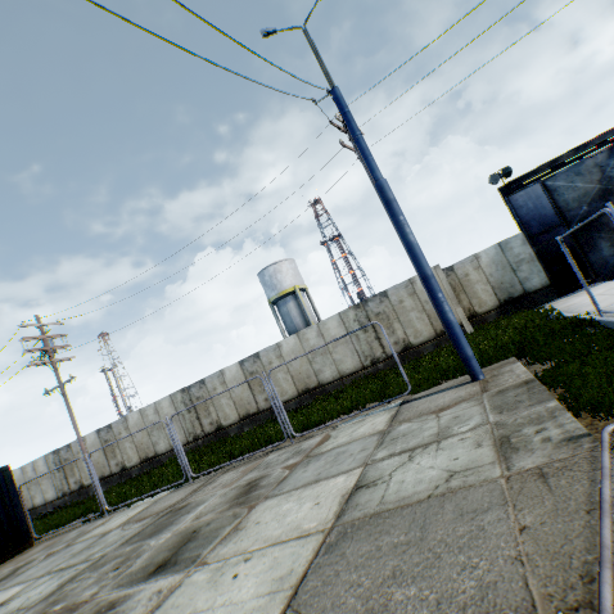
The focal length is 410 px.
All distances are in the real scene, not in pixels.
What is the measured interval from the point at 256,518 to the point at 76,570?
4.56 meters

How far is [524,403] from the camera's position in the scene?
6010 mm

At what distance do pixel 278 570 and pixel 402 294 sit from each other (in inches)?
617

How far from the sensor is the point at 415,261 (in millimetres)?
9488

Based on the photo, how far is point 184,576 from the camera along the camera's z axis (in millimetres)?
5221

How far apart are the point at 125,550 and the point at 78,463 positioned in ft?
70.5

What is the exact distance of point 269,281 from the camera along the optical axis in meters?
40.4

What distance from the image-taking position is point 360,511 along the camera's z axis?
476cm

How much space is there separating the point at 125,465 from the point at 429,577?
84.1ft

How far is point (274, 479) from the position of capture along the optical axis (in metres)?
8.29

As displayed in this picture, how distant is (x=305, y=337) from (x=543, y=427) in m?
15.9

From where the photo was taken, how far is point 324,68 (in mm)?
10312

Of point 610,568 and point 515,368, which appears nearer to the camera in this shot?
point 610,568

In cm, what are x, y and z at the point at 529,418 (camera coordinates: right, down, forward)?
(289, 145, 534)

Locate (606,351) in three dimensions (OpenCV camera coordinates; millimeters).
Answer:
(5089, 758, 6988)

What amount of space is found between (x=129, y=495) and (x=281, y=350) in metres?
9.07

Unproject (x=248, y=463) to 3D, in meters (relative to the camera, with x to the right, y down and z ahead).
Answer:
(-1.68, 4.47, 11.78)

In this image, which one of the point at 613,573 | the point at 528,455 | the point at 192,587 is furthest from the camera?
the point at 192,587

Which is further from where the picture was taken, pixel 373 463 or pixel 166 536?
pixel 166 536

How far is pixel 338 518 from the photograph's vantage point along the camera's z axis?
191 inches

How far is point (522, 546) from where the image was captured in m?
2.90

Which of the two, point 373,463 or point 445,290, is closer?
point 373,463

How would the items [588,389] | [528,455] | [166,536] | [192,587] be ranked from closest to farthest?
[528,455] → [192,587] → [588,389] → [166,536]
